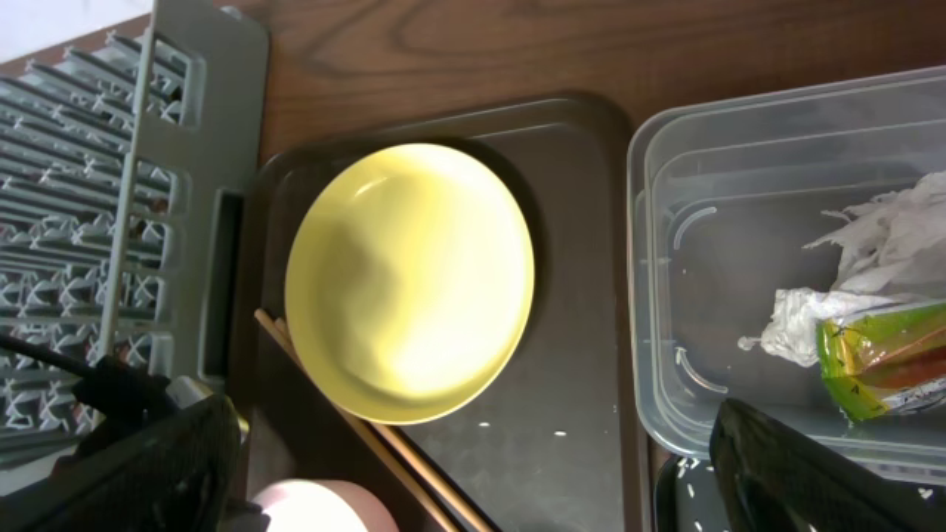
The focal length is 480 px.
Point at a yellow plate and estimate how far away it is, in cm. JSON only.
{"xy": [411, 268], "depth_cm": 33.5}
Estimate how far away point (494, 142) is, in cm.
33.0
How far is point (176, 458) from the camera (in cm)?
7.7
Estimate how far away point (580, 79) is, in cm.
31.6
